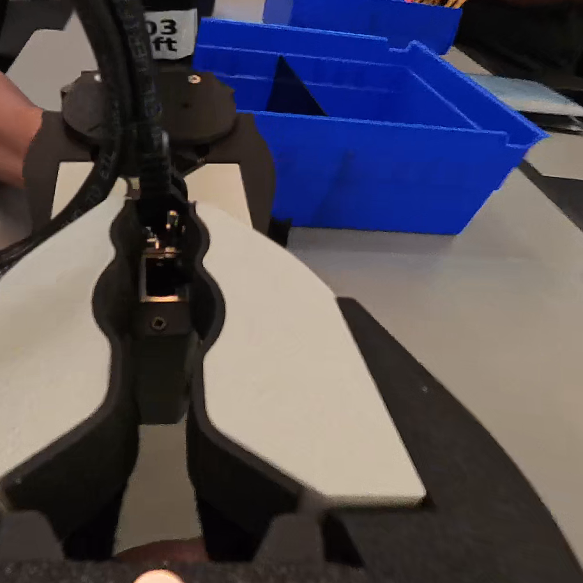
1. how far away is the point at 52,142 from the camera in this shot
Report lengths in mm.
Its depth is about 183 millimeters.
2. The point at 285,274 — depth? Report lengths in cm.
It's roughly 10.3 centimeters from the lens.
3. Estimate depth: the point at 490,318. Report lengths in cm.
It's about 41.6 centimeters away.
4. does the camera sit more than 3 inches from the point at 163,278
yep
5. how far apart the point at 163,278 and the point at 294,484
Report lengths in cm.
7.8 centimeters or so.
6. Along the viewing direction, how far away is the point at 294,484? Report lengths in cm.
Around 6.8 centimeters.
